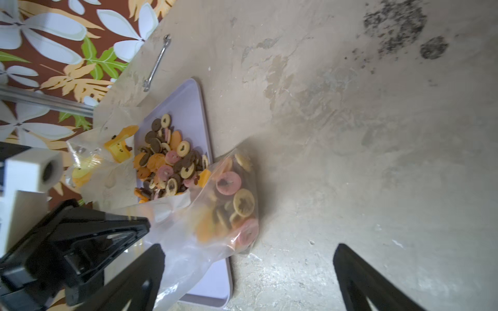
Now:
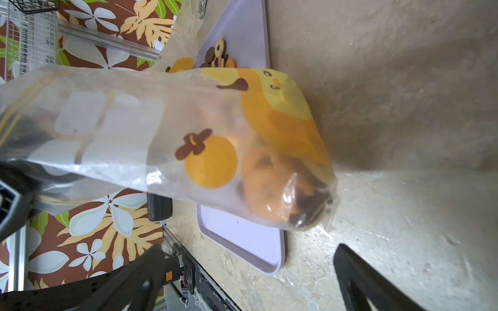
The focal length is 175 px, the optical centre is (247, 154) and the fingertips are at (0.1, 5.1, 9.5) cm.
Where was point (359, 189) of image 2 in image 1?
[271, 222]
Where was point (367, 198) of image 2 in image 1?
[275, 227]
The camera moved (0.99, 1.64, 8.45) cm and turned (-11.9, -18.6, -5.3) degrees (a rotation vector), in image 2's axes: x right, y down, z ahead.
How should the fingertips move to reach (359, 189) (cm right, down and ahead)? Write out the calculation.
Same point in image 1: (271, 222)
Lens distortion: small
Without the rotation = (271, 222) rotated by (11.9, 18.6, 5.3) degrees = (325, 192)
Shift in x = 325 − 359 = -34 px
Pixels from centre = 325 − 247 = 78 px
Depth = (focal length × move right − pixels from centre × move ahead) ÷ shift = (175 × 0.99 − 78 × 8.45) ÷ (-34) = (173.25 − 659.1) ÷ (-34) = -485.85 ÷ (-34) = 14.3 cm
Right of the camera ≈ 9.2 cm
Down from the camera ≈ 2.6 cm
Offset = (right, down, depth) − fingertips = (9.2, 2.6, 14.3) − (0.1, 5.1, 9.5) = (9.1, -2.5, 4.8) cm
Between the fingers? no
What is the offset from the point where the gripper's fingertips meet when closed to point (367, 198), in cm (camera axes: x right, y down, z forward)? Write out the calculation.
Same point in image 1: (275, 227)
Lens distortion: small
Without the rotation = (275, 227) rotated by (11.9, 18.6, 5.3) degrees = (329, 197)
Shift in x = 329 − 367 = -38 px
Pixels from centre = 329 − 247 = 82 px
Depth = (focal length × move right − pixels from centre × move ahead) ÷ shift = (175 × 0.99 − 82 × 8.45) ÷ (-38) = (173.25 − 692.9) ÷ (-38) = -519.65 ÷ (-38) = 13.7 cm
Right of the camera ≈ 9.4 cm
Down from the camera ≈ 3.2 cm
Offset = (right, down, depth) − fingertips = (9.4, 3.2, 13.7) − (0.1, 5.1, 9.5) = (9.3, -1.9, 4.2) cm
Between the fingers? no
